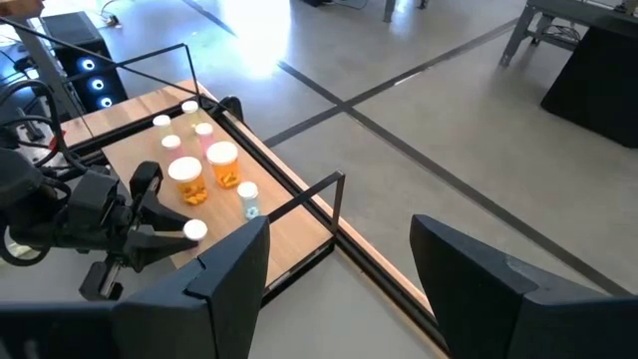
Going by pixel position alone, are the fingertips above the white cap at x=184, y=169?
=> No.
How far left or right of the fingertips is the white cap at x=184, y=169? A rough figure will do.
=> Left: 199 mm.
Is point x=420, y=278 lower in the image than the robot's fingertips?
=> Yes.
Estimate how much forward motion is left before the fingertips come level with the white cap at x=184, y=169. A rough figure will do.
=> Approx. 340 mm.
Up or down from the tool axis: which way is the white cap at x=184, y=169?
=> Down.
